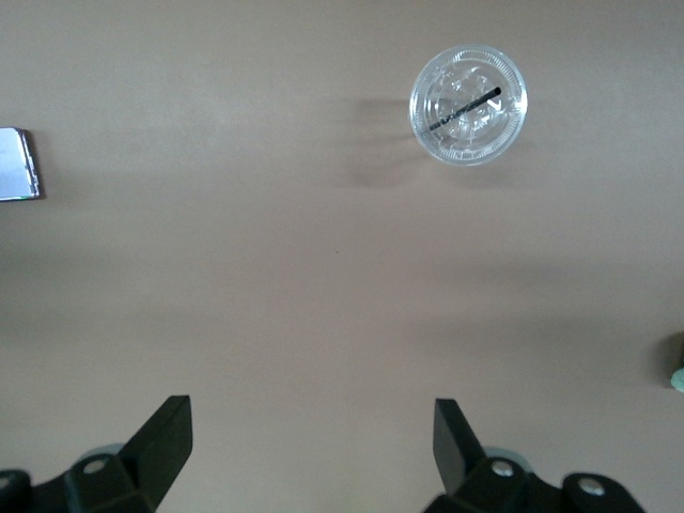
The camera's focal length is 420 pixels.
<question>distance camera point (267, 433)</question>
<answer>23.2 inches</answer>
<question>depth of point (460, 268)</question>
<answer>20.6 inches</answer>
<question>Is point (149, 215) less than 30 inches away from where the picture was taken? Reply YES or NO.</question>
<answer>YES</answer>
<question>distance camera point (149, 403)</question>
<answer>23.2 inches</answer>
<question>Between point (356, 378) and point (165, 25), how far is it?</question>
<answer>19.8 inches</answer>
